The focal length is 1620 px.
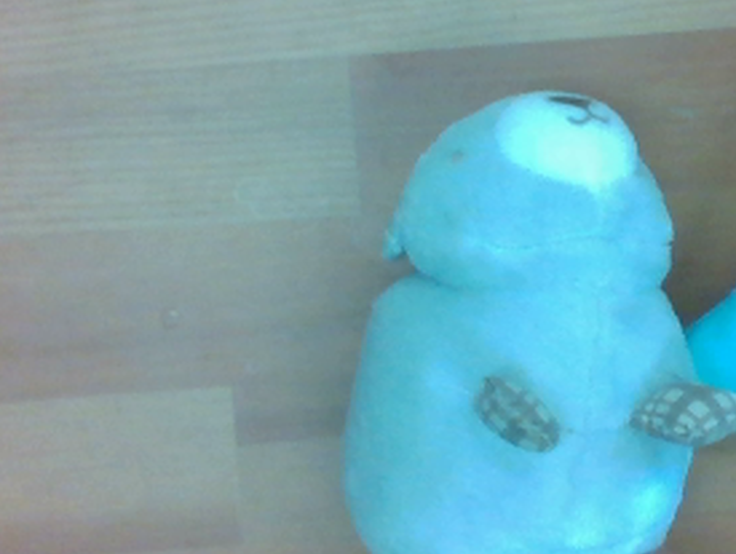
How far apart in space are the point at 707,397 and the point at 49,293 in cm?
18.1

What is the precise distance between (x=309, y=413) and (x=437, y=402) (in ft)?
0.219

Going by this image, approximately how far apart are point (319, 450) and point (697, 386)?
11.2 centimetres

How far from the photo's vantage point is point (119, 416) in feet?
1.466

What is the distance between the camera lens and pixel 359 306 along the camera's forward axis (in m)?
0.439

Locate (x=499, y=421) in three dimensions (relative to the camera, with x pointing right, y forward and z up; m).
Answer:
(0.030, 0.372, -0.033)

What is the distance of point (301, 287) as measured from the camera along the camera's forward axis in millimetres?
440

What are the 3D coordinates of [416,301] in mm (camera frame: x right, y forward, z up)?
(12, 391, -6)

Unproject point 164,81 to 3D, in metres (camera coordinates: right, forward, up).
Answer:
(-0.055, 0.439, 0.053)

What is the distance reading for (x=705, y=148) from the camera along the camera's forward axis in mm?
428

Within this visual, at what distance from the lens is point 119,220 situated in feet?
1.453

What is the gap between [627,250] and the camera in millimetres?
378

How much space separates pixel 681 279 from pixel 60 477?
0.176 m

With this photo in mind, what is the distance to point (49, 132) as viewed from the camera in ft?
1.451

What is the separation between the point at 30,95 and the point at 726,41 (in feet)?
0.615

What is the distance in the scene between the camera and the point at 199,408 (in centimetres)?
44.5

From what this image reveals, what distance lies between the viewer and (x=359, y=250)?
0.438 metres

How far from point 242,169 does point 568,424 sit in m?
0.119
